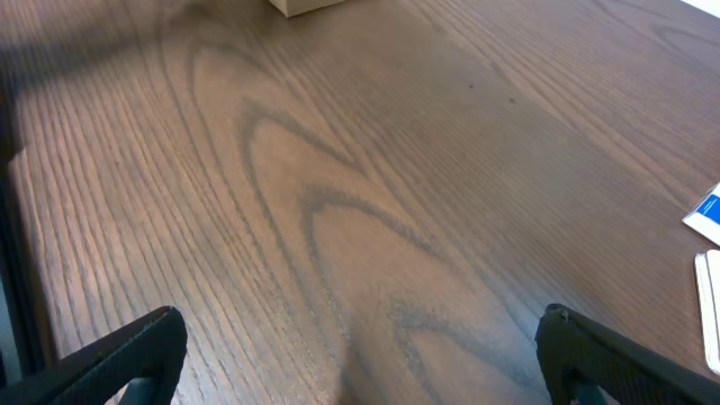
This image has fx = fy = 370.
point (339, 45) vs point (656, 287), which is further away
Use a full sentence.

From the camera's viewpoint, the farther of point (339, 45) and point (656, 287) is point (339, 45).

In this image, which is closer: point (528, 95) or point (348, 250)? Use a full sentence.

Out of point (528, 95) and point (348, 250), closest to the camera is point (348, 250).

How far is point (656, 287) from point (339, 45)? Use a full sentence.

The direct distance between point (656, 287) and point (339, 45) works out to 31.7 centimetres.

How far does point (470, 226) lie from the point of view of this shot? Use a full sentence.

Looking through the camera, point (470, 226) is about 24.5 centimetres away.

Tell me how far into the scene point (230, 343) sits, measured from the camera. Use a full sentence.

Measured from the camera, point (230, 343) is 19.1 centimetres away.

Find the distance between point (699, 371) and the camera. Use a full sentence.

From the lens, point (699, 371) is about 20.1 centimetres away.

